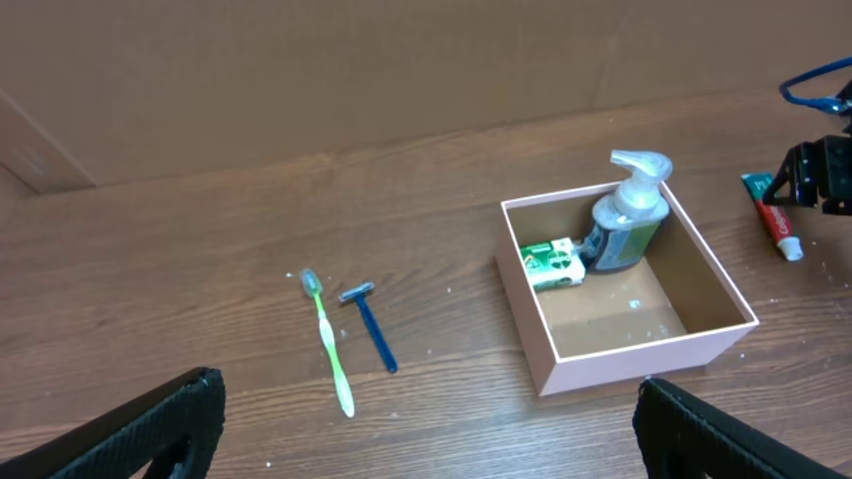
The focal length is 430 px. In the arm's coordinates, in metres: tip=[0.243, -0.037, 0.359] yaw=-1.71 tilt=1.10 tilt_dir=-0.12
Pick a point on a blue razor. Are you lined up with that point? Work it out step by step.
Blue razor: at (356, 293)
Where the gripper would land if lowered vertically: below the picture
Error right in the picture ≈ -0.099 m
Error up in the picture ≈ 0.232 m
Picture right, in the arm's axes = (cos(yaw), sin(yaw)) = (cos(-1.71), sin(-1.71)) = (-0.139, -0.990)
Picture up, in the arm's axes = (-sin(yaw), cos(yaw)) = (0.990, -0.139)
Move = error right * picture right + error up * picture up = -0.099 * (-0.139, -0.990) + 0.232 * (0.990, -0.139) = (0.243, 0.066) m
Goal = tip + move = (0.243, -0.037) + (0.243, 0.066) = (0.486, 0.029) m
Distance to move = sqrt(0.243^2 + 0.066^2) = 0.252 m
Lined up (within 0.02 m)? 0.252 >= 0.02, so no
